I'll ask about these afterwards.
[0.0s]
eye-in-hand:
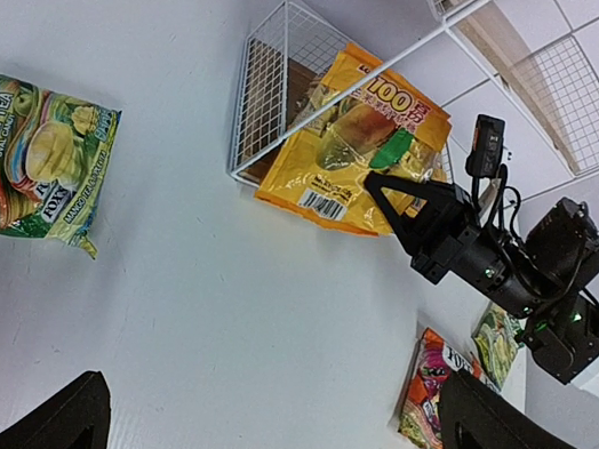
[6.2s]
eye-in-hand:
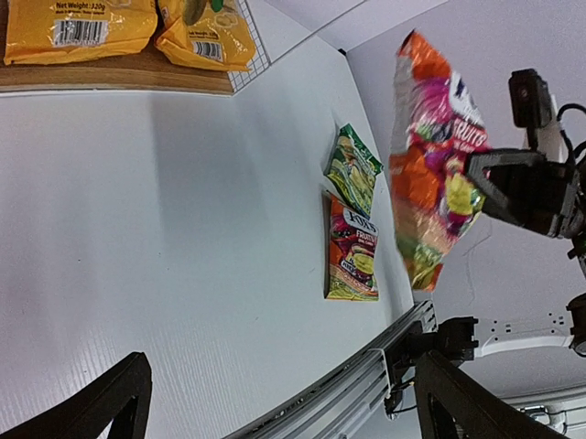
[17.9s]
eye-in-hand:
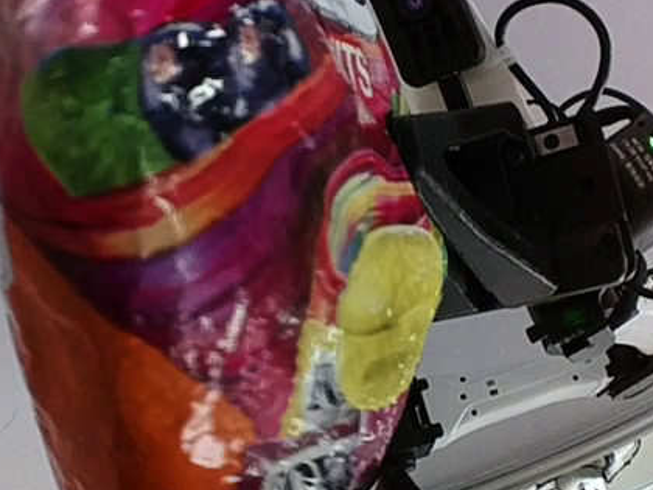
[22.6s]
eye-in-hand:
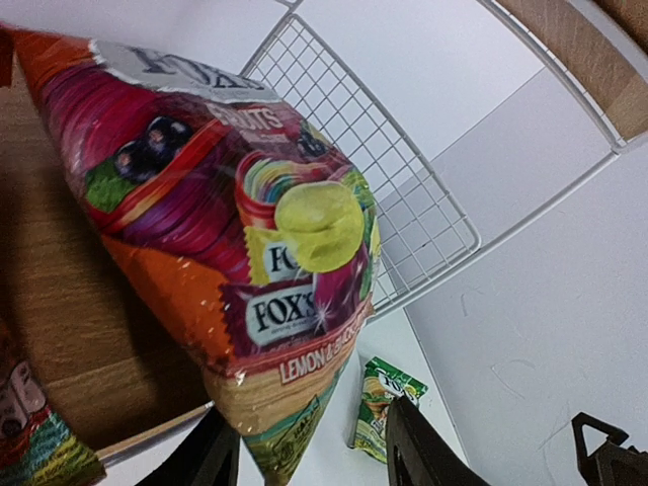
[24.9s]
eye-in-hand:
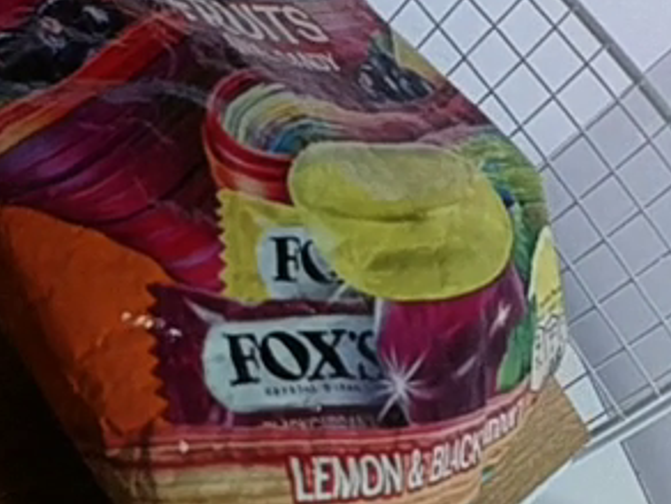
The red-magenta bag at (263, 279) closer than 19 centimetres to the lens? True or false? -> True.
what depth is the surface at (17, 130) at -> 8.6 centimetres.
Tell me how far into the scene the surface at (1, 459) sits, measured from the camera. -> 10.8 centimetres.
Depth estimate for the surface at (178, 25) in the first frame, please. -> 37.8 centimetres.
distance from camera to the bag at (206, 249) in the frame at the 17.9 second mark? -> 4.6 centimetres.
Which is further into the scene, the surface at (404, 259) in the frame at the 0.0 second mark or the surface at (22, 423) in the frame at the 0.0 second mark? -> The surface at (404, 259) in the frame at the 0.0 second mark.
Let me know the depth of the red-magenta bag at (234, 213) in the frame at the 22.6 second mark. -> 8.0 centimetres.
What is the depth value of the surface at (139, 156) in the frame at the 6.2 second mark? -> 27.6 centimetres.
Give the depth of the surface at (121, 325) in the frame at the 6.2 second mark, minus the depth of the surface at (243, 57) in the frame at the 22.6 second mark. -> -15.1 centimetres.
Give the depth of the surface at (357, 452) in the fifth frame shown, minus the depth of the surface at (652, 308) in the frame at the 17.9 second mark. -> -25.8 centimetres.
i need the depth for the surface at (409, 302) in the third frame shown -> 8.9 centimetres.
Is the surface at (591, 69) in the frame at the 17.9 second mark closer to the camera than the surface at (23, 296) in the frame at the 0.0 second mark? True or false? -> False.
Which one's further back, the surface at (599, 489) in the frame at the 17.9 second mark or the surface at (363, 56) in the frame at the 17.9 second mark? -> The surface at (599, 489) in the frame at the 17.9 second mark.
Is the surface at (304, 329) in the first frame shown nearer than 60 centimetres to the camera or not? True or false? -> True.
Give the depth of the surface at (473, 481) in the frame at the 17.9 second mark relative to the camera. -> 70.7 centimetres.
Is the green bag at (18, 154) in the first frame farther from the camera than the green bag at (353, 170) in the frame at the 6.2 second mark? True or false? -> False.
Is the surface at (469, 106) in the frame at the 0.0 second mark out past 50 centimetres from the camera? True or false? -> True.
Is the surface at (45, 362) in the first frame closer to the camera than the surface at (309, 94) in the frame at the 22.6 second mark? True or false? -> True.
